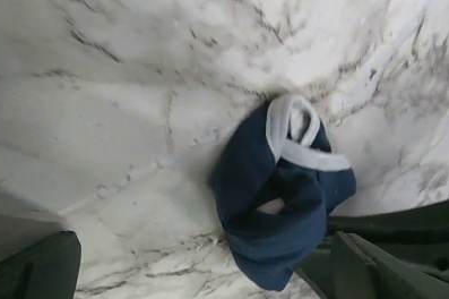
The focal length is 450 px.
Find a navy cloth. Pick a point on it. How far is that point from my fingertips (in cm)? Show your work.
Where the fingertips would meet: pixel (204, 243), depth ≈ 14.9 cm
Navy cloth: pixel (269, 242), depth ≈ 18.2 cm
Ahead = object depth − fingertip depth = 18.2 − 14.9 = 3.3 cm
Right of the fingertips ≈ 2.5 cm
Down from the fingertips ≈ 0.4 cm
Distance = √(ahead² + right² + down²) = √(3.3² + 2.5² + 0.4²) = 4.2 cm
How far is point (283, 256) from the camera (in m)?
0.197
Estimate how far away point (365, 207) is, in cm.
33.9
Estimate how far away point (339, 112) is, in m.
0.221
